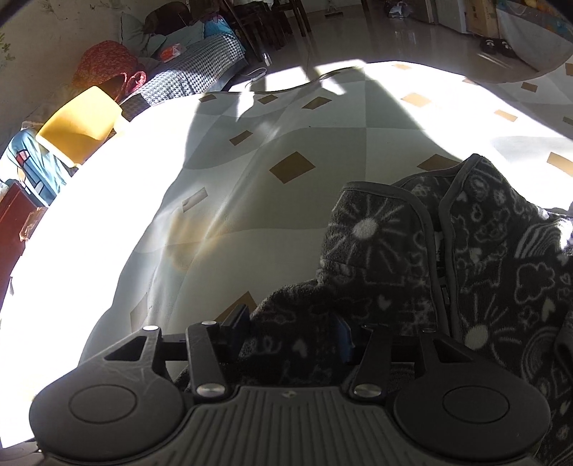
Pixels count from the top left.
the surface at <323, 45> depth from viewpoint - 57.3 inches
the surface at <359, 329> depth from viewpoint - 3.9 inches
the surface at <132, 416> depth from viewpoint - 1.8 inches
